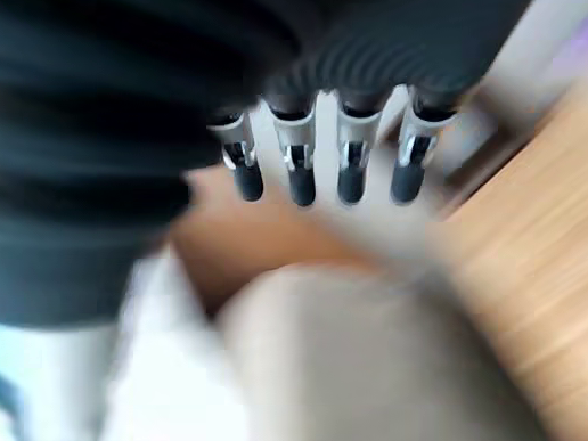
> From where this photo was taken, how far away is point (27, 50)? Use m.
0.049 m
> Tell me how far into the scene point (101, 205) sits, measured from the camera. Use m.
0.078 m
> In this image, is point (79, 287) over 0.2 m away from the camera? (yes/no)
no
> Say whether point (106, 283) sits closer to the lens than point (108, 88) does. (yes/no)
no
